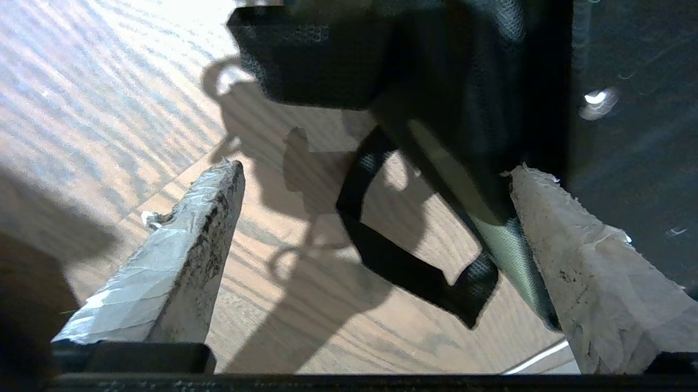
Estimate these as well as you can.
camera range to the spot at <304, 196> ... 29 cm
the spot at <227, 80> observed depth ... 23 cm
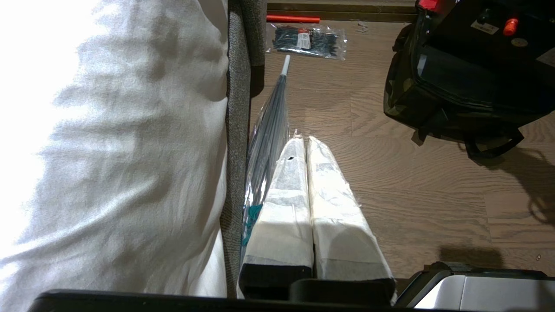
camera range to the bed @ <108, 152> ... 15 cm
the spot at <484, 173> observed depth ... 69 cm
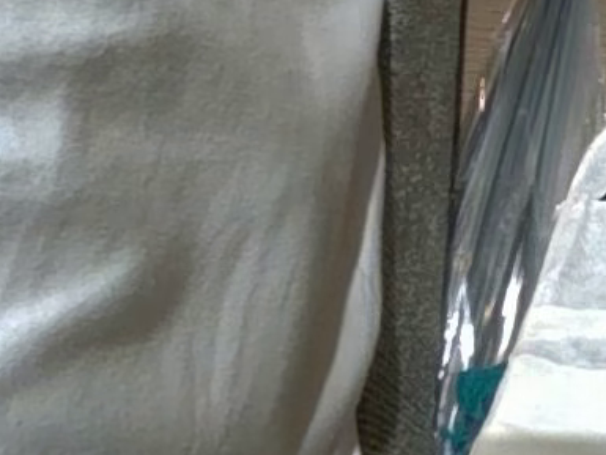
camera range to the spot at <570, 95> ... 69 cm
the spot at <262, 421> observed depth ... 24 cm
